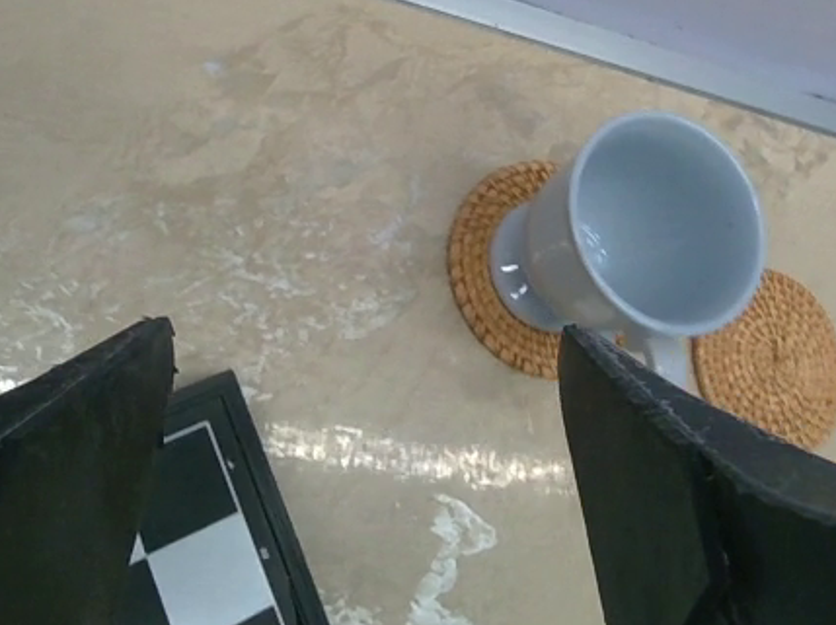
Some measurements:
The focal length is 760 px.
**Question:** To reach the orange coaster near <525, 347>, does the chessboard near <223, 600> need to go left or right, judging by the image?
**Answer:** right

**Question:** To get the orange coaster near <525, 347> onto the chessboard near <223, 600>, is the required image direction down or up?
**Answer:** down

**Question:** Advancing 24 cm: do the gripper fingertips stop short of the orange coaster near <525, 347>?
**Answer:** no

